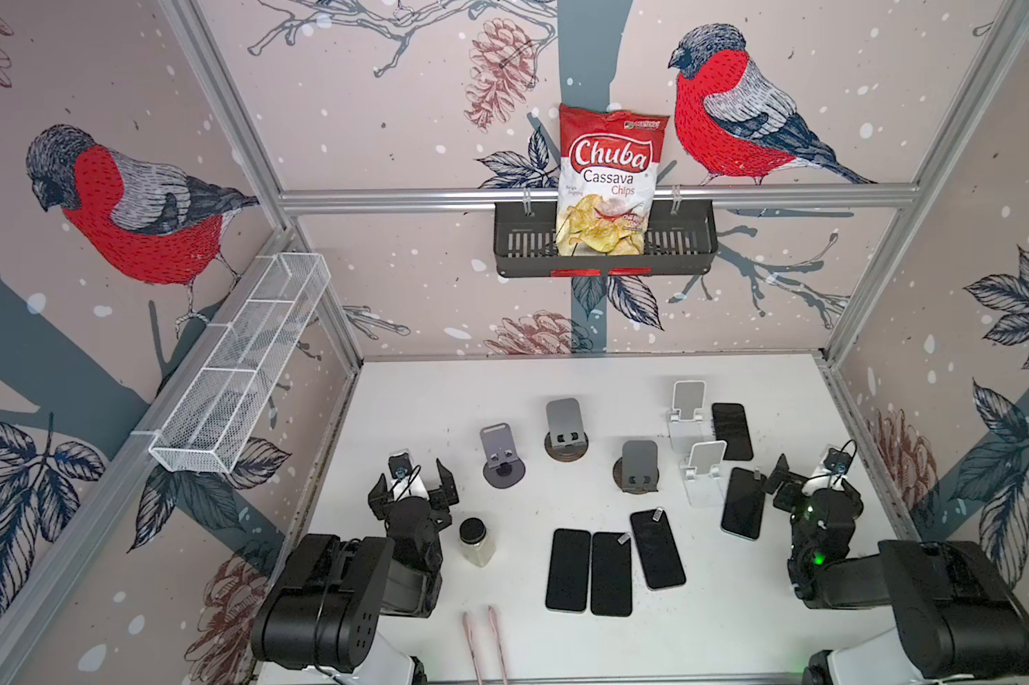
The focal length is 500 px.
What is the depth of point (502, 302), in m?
1.158
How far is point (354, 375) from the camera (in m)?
1.277
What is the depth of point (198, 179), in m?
0.782
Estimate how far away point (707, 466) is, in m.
0.973
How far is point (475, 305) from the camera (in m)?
1.163
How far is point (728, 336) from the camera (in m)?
1.243
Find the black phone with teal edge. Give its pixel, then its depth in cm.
(739, 520), 95.0 cm
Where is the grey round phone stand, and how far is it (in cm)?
(504, 469), 102.4 cm
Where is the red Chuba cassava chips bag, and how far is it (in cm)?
(603, 205), 87.4 cm
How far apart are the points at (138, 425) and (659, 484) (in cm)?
83.2
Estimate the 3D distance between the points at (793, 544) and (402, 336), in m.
0.962
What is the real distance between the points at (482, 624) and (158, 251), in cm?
74.2
